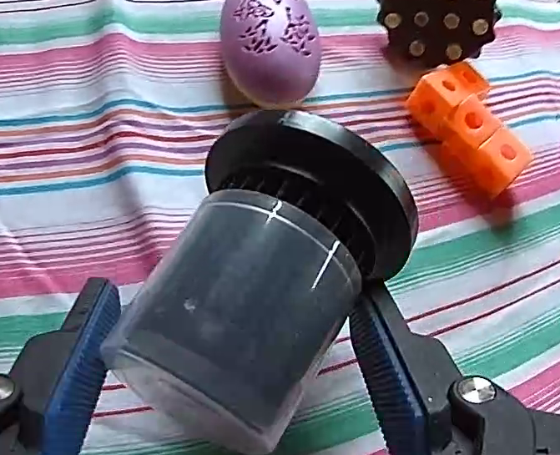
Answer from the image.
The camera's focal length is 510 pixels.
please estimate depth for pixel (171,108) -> ~19.2 centimetres
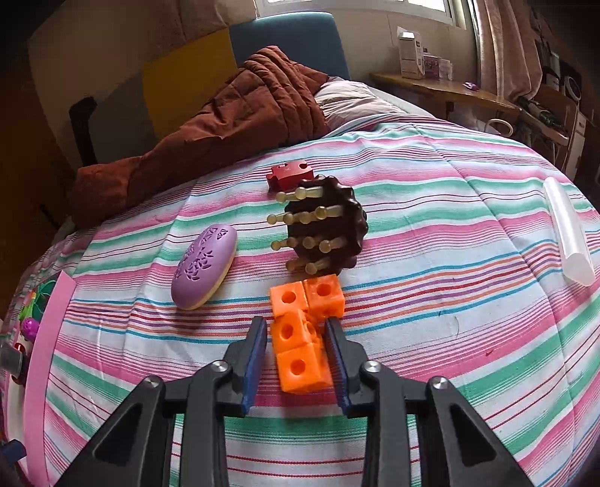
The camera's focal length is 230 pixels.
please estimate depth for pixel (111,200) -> ~27.2 centimetres
